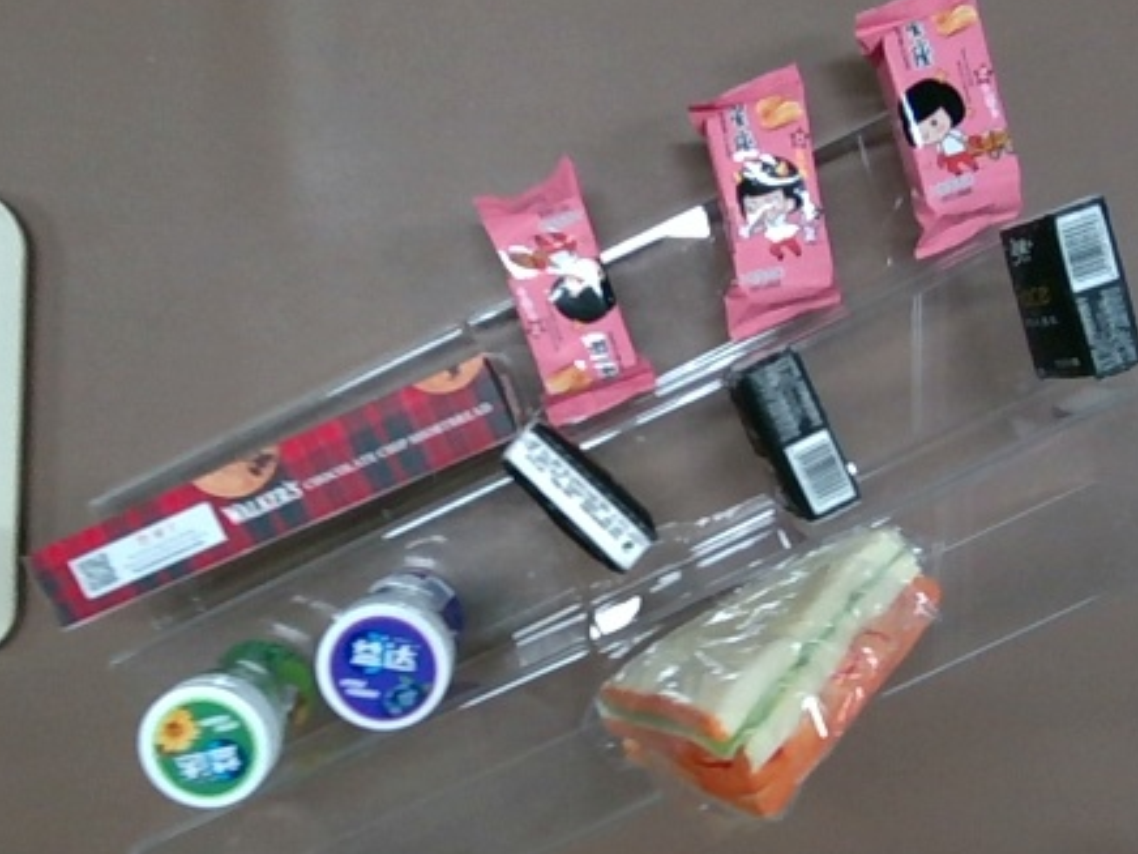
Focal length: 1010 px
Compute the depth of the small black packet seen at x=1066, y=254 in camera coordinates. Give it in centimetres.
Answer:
41.9
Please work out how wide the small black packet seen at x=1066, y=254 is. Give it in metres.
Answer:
0.044
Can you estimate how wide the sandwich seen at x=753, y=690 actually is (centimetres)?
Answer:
7.0
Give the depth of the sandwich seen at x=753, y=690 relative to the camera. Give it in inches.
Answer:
13.4
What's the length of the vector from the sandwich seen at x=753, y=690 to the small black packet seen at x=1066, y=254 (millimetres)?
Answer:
237
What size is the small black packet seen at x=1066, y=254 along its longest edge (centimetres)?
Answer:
7.0
